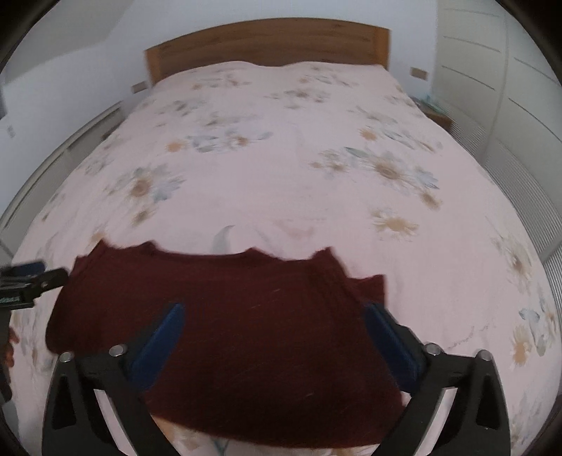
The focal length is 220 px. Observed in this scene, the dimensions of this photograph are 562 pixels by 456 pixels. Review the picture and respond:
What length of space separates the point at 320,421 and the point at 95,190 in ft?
2.35

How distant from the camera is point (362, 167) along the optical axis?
1.329 feet

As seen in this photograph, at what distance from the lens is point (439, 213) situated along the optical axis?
315 millimetres

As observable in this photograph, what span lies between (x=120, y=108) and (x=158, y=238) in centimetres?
206.3

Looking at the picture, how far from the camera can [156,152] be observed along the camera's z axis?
0.53 meters

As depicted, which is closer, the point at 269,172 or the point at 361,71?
the point at 269,172

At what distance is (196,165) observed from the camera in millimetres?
453

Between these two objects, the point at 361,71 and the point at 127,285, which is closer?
the point at 127,285

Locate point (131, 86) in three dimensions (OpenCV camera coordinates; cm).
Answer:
(-129.3, -136.3, 121.7)

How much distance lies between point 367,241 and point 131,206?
45.1cm

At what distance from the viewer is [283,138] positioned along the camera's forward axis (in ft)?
1.64

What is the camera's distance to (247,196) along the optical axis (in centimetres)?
36.6

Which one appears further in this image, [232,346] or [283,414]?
[232,346]

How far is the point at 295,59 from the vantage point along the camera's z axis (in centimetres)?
107.8

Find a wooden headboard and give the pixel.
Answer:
[267,39]

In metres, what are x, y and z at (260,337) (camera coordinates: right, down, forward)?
(-0.017, 0.106, 0.217)

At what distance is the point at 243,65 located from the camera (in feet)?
3.19

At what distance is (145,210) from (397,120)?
819 mm
